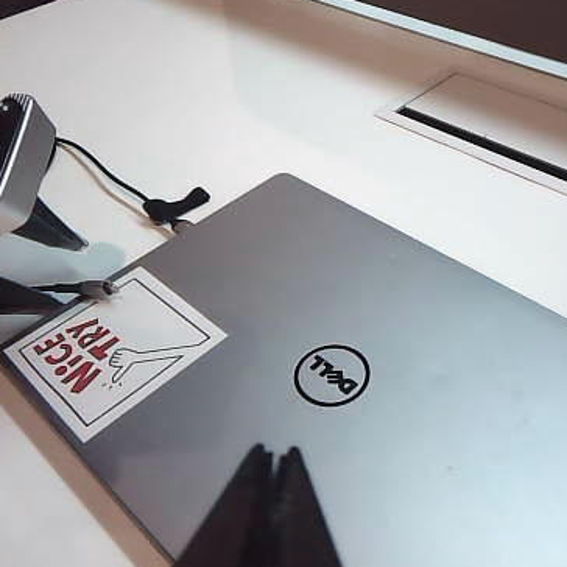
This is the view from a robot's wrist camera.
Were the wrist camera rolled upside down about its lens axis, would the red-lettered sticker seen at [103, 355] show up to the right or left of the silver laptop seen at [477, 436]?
right
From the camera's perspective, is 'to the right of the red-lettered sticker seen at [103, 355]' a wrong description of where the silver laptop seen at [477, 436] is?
no
